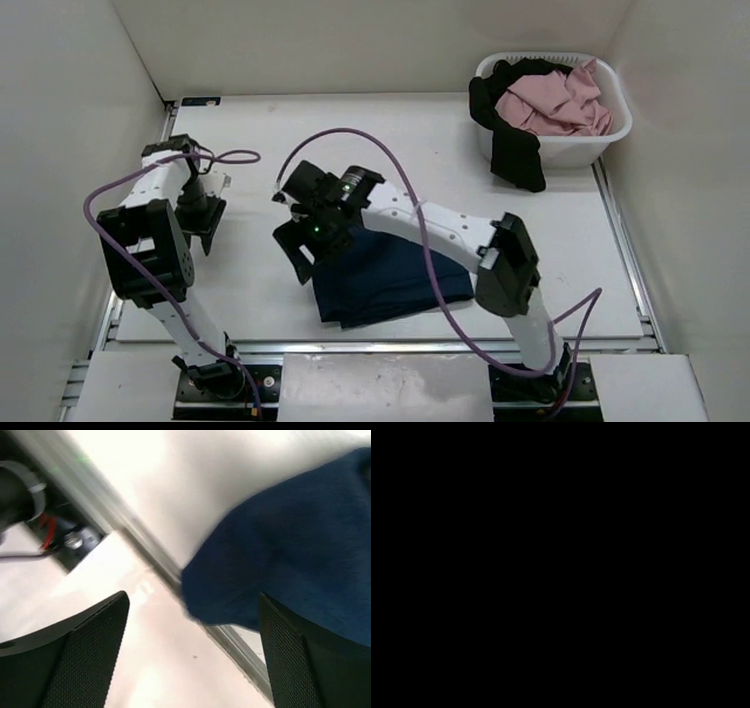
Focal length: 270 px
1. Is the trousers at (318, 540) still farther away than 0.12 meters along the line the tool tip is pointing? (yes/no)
No.
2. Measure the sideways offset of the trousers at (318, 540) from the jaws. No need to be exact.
0.09 meters right.
